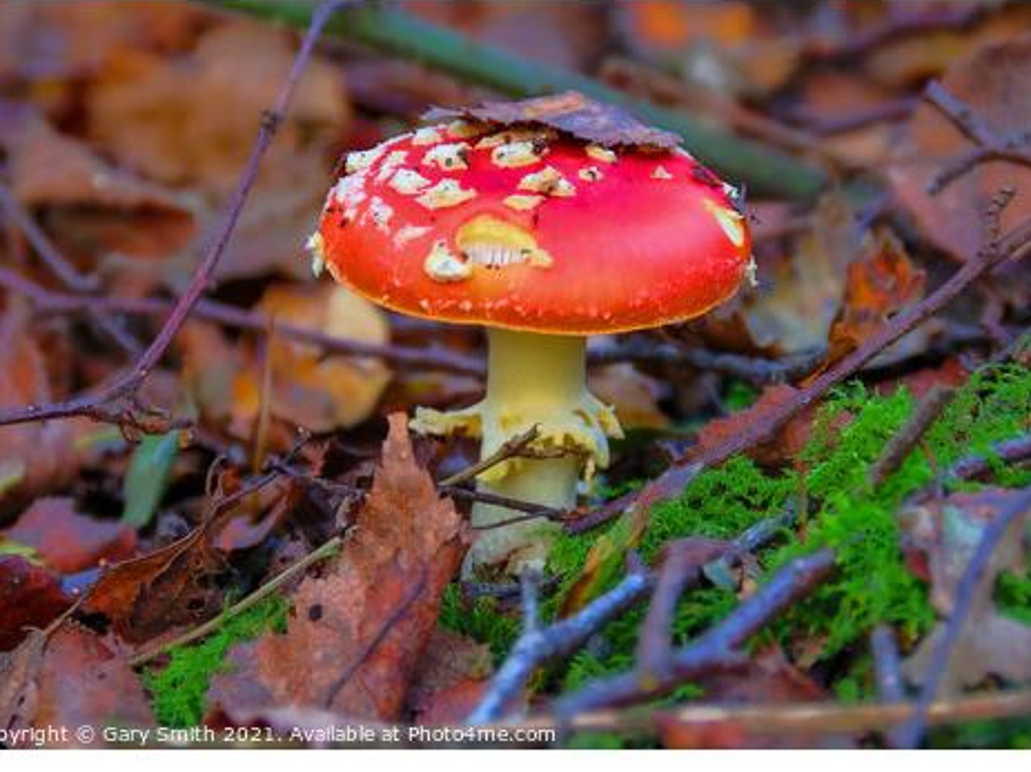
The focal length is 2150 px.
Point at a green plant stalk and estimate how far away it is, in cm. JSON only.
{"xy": [551, 81], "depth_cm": 73.6}
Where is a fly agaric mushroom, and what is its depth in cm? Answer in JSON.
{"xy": [535, 272], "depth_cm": 45.2}
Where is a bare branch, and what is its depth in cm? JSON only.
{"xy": [199, 283], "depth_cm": 52.3}
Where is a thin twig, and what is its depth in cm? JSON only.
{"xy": [865, 710], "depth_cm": 39.2}
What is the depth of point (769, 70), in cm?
95.0
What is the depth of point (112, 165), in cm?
84.8
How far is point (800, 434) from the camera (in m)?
0.51
